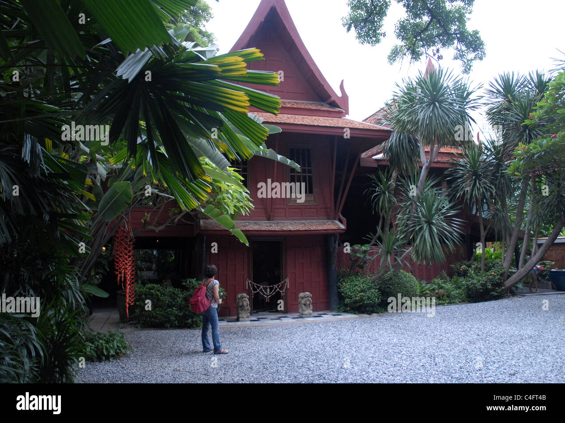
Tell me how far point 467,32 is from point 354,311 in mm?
8885

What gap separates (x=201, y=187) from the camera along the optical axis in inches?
145

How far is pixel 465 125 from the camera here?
11306mm

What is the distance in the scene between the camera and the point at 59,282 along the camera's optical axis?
14.7 feet

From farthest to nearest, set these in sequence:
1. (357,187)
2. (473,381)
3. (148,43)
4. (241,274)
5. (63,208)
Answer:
(357,187) → (241,274) → (473,381) → (63,208) → (148,43)

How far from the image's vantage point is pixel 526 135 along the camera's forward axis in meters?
12.0

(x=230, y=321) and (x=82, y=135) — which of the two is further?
(x=230, y=321)

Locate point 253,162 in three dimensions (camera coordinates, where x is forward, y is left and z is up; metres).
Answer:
(11.43, 0.82, 1.38)

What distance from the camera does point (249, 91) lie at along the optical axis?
2.71 m

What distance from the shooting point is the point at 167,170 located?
3.30m

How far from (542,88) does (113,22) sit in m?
14.4

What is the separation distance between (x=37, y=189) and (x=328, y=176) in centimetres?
910

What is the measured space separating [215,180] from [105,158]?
5.87 ft

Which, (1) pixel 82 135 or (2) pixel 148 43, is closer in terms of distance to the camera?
(2) pixel 148 43

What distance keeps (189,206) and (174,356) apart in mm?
3578

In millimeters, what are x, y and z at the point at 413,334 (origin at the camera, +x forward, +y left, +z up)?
(8063, -2588, -2440)

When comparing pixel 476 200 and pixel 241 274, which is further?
pixel 476 200

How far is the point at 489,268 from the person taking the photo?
1339 cm

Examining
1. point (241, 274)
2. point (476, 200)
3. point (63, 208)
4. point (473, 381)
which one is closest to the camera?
point (63, 208)

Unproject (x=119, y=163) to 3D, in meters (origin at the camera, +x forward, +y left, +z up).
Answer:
(6.03, 2.42, 0.71)

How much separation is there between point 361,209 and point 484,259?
4.67 metres

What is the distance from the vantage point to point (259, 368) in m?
5.71

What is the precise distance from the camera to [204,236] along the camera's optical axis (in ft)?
34.4
